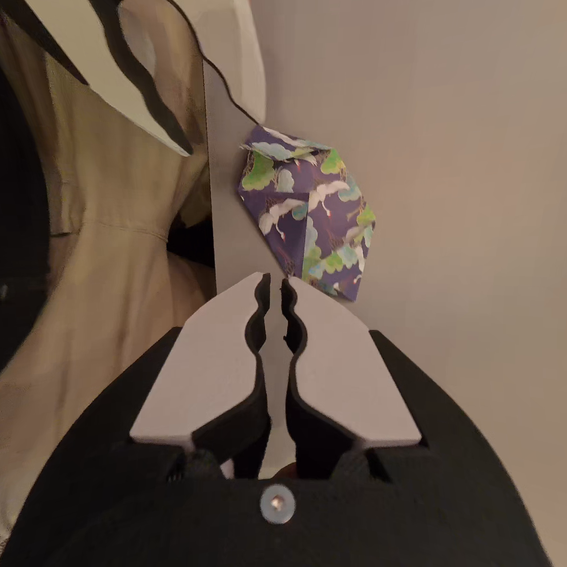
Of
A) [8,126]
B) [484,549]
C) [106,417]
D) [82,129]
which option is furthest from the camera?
[82,129]

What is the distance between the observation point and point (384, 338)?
0.091 meters

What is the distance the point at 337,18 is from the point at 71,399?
32.0 cm

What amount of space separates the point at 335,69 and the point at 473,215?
14.2 cm

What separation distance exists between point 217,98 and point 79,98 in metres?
0.089

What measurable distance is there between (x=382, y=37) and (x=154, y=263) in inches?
9.20

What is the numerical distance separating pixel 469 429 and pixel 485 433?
0.170m

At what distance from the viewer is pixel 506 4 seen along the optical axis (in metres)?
0.243

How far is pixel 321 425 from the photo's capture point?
0.065m

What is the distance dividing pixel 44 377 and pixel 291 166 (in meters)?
0.208

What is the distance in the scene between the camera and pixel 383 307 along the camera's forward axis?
197 mm

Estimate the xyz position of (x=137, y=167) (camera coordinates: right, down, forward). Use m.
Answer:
(-0.102, -0.080, 0.208)

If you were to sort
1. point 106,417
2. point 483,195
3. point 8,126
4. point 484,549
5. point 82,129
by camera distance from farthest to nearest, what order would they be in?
point 483,195 → point 82,129 → point 8,126 → point 106,417 → point 484,549

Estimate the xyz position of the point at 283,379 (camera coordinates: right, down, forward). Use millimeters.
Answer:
(0, 62, 183)

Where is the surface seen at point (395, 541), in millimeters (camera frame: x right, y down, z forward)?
(17, 40, 43)

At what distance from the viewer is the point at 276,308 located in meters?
0.190

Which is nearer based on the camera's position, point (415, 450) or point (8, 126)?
point (415, 450)

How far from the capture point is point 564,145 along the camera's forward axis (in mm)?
229

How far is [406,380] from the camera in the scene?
0.250 feet

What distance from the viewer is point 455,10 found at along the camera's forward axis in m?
0.237

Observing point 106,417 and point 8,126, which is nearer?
point 106,417

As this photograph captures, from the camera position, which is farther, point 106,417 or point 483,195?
point 483,195

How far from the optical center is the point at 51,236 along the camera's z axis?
19.1cm
